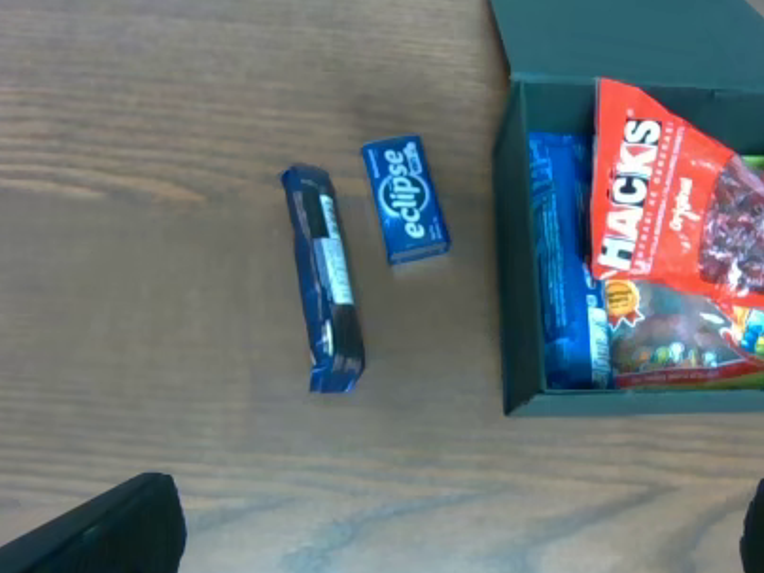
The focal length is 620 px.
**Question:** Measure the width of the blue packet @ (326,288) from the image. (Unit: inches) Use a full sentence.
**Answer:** The breadth of the blue packet @ (326,288) is about 1.1 in.

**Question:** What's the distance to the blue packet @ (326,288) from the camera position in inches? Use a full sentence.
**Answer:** The camera sees the blue packet @ (326,288) at a depth of 13.6 in.

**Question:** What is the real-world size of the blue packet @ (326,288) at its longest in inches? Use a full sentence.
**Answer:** At full length, the blue packet @ (326,288) measures close to 5.4 in.

